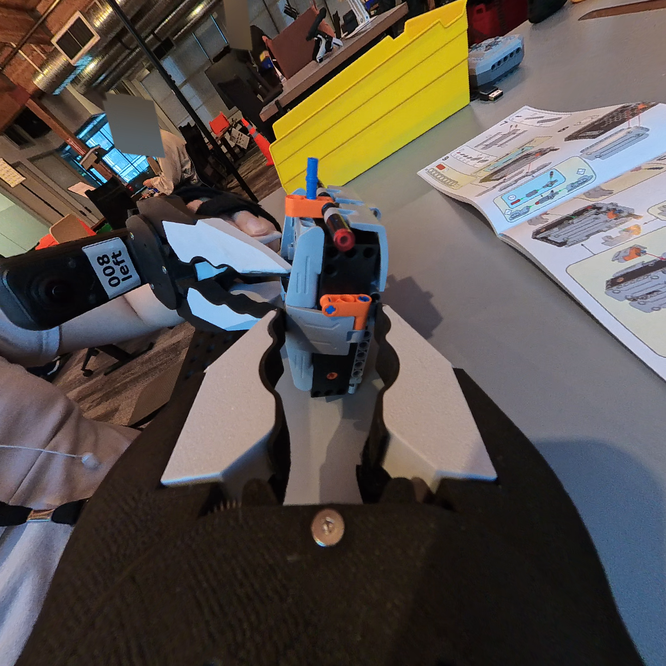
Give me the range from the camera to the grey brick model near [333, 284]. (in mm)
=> 128mm from the camera.
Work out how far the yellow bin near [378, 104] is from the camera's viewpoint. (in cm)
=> The camera is 36.8cm from the yellow bin near [378, 104].
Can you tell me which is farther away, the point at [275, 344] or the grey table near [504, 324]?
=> It's the grey table near [504, 324].
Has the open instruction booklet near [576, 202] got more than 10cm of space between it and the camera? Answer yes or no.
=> Yes.
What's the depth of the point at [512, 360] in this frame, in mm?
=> The depth is 150mm.
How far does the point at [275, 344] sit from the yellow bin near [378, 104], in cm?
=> 41.1cm
